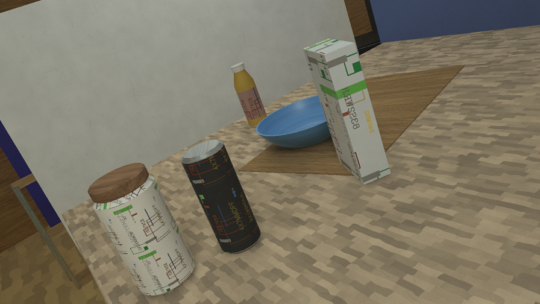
Measured from the camera, the closer of the jar at 142,228 and the bowl at 296,122 is the jar.
Measured from the camera, pixel 134,212 is 464 millimeters away.
The box at 348,108 sits 535 millimeters from the camera.
From the camera's viewpoint, the farther of pixel 87,185 and the can at 221,196 is pixel 87,185.
In the depth comparison of pixel 320,143 and pixel 450,175, the closer one is pixel 450,175.
Relative to the camera, pixel 327,81 sits at a depth of 542 millimeters.
